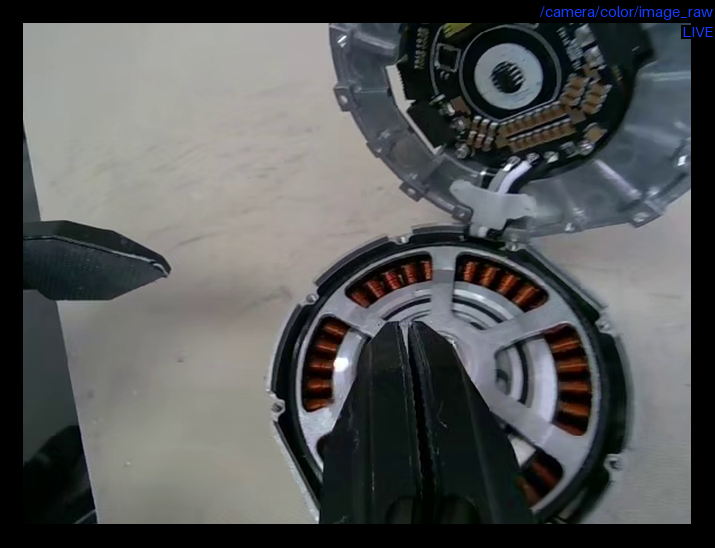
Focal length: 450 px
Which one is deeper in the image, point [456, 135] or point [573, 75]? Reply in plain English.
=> Looks like point [456, 135].
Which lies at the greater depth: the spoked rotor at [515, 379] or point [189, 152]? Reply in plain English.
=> It's point [189, 152].
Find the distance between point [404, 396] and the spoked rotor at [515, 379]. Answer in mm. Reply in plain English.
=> Best guess: 44 millimetres.
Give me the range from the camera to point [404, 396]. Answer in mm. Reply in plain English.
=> Depth: 72 millimetres.
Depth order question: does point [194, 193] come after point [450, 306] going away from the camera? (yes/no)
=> Yes.
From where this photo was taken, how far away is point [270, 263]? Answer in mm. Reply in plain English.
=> The depth is 186 millimetres.
